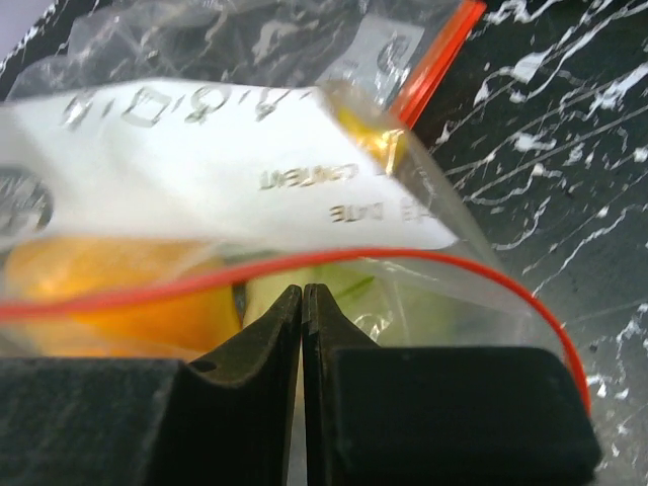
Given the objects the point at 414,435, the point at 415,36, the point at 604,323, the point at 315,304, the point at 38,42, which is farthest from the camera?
the point at 38,42

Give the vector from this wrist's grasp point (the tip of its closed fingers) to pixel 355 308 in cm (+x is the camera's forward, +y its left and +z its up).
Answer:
(8.2, -2.6, -1.9)

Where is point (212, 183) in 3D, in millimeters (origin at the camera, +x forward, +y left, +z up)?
(113, 32, 18)

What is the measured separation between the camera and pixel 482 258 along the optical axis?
0.735ft

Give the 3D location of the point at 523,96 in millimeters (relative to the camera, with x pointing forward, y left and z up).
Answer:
(235, -118, 89)

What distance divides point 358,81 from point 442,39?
6.9 centimetres

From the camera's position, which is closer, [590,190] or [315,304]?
[315,304]

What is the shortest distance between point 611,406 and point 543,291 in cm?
20.3

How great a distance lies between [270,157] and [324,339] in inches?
2.09

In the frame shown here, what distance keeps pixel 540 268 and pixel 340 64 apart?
0.612 ft

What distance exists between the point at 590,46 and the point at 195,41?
0.290 m

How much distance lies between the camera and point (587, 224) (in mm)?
210

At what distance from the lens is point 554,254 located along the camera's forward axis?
0.213 metres

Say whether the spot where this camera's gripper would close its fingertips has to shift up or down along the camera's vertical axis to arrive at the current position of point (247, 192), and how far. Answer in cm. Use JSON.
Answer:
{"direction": "up", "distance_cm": 3.2}

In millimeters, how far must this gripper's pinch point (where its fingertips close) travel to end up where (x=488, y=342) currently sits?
122

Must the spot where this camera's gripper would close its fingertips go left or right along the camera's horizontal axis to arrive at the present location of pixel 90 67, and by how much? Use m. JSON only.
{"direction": "left", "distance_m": 0.215}

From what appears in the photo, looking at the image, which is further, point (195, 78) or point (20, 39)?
point (20, 39)

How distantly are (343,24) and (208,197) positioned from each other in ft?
0.754

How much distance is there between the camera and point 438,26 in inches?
10.24

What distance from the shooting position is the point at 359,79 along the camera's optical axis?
0.270m

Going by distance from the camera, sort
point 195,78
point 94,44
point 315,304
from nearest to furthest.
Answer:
point 315,304 < point 195,78 < point 94,44

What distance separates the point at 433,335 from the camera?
22.3cm

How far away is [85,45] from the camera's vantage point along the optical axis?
0.385m

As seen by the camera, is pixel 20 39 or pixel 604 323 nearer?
pixel 604 323

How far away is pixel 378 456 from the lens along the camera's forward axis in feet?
0.111

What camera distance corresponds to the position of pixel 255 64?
308 millimetres

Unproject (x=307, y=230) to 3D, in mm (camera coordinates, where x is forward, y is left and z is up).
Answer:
(115, 5, 5)
